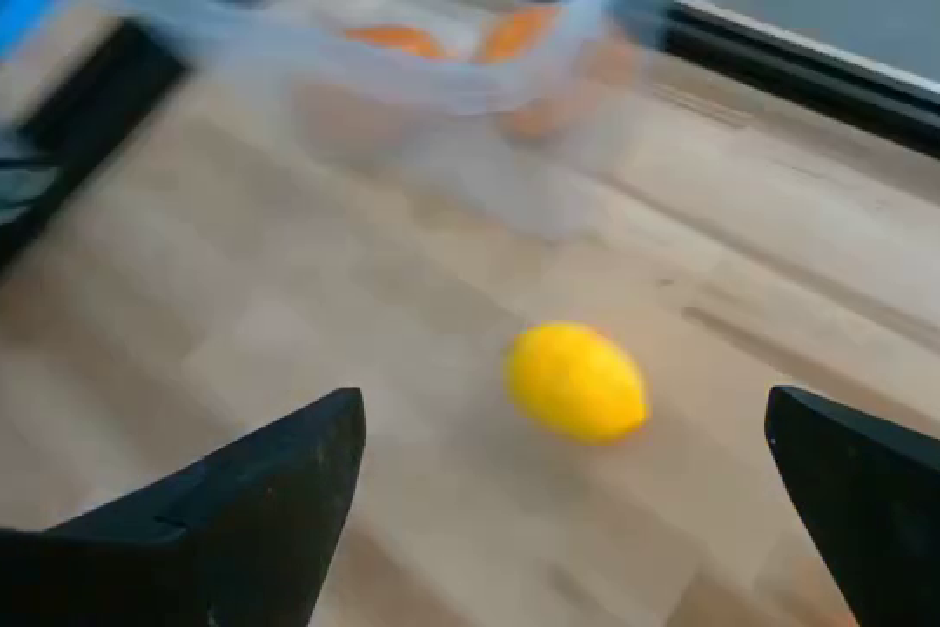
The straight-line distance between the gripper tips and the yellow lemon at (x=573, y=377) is 13.8 centimetres.
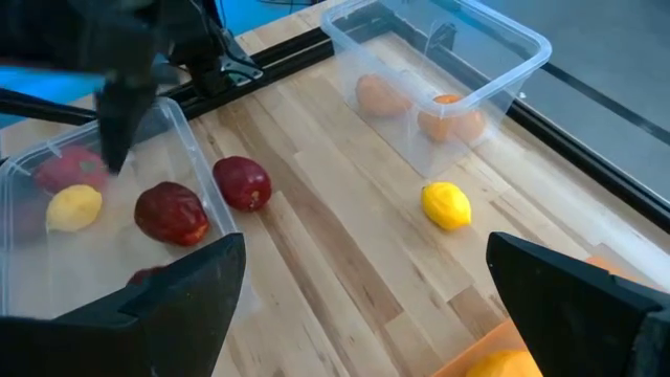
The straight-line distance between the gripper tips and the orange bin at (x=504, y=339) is 32.1 centimetres.
